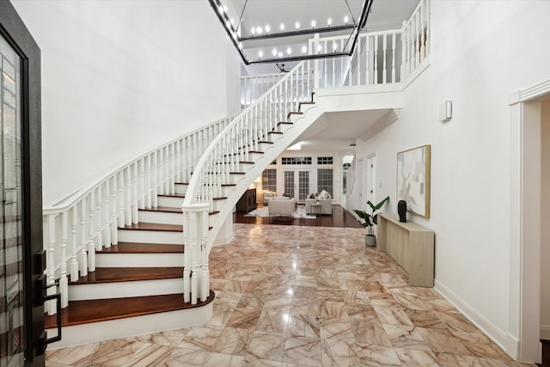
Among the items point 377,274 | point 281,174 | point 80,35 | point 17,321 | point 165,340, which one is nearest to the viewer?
point 17,321

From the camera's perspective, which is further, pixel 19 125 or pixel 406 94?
pixel 406 94

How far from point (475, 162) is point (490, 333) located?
1.49 m

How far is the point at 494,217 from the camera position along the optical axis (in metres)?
1.99

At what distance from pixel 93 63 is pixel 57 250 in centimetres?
204

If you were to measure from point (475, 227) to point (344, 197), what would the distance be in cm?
914

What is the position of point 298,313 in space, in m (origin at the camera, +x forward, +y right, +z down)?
(2.40, 0.24, 1.30)

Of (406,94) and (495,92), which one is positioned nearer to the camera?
(495,92)

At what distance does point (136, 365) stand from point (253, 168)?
2856 mm

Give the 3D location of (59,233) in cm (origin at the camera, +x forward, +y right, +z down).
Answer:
(227, -204, 47)

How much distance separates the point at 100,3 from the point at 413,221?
4.93 meters

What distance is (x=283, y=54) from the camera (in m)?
8.22

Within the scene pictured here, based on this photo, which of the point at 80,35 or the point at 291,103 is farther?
the point at 291,103

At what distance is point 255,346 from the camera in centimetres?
193

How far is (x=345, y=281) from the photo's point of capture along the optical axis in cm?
316

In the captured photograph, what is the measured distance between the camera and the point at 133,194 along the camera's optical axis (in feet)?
10.2

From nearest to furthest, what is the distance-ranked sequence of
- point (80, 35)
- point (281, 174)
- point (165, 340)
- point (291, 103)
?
1. point (165, 340)
2. point (80, 35)
3. point (291, 103)
4. point (281, 174)

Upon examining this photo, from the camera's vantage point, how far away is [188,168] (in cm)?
408

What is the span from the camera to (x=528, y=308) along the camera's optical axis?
176 centimetres

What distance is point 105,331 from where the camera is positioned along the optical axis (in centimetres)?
194

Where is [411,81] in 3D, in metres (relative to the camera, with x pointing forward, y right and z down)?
(3.67, 2.09, -1.57)

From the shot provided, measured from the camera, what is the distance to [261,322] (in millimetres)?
2246

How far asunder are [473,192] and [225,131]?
299 centimetres
